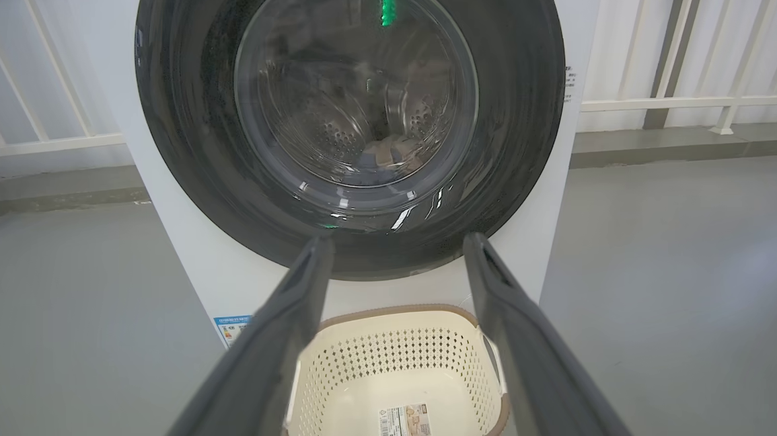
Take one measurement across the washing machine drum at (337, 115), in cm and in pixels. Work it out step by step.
Actual span ≈ 43.9 cm
Edge pixels: (145, 115), (560, 115)
Span in the image = 560 - 145 = 415 px
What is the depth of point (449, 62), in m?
0.38
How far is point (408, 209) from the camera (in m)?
0.44
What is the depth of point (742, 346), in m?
0.55
